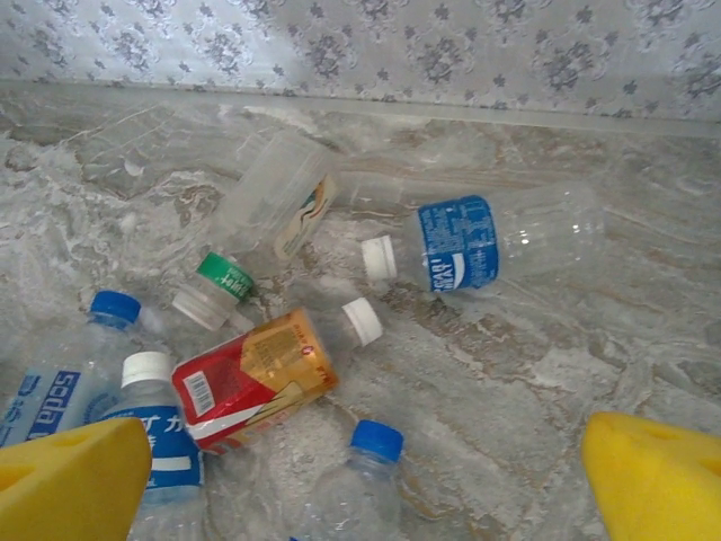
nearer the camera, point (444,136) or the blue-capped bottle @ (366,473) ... blue-capped bottle @ (366,473)
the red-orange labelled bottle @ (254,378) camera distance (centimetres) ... 25.8
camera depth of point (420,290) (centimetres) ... 33.8
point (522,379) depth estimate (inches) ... 11.6
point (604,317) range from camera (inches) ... 12.2
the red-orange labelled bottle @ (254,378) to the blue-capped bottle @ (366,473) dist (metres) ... 0.084
